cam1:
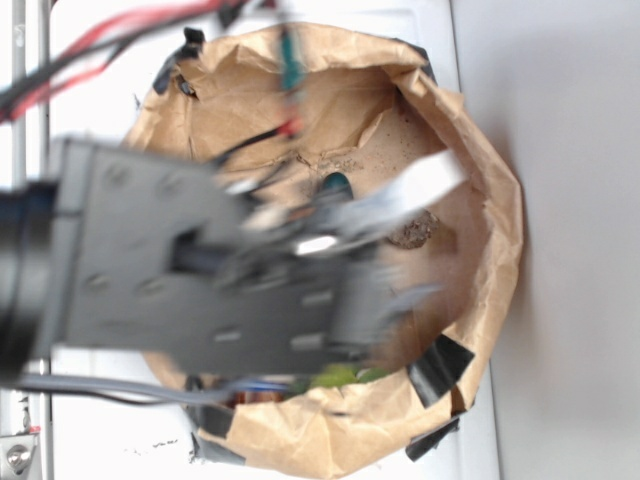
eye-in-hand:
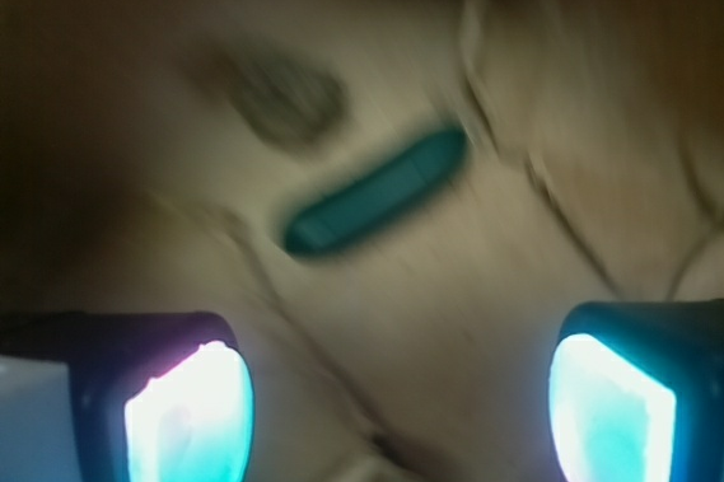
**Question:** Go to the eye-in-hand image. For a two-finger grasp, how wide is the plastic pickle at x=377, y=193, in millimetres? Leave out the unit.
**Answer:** 20

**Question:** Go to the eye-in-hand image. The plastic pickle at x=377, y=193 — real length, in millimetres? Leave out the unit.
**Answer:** 77

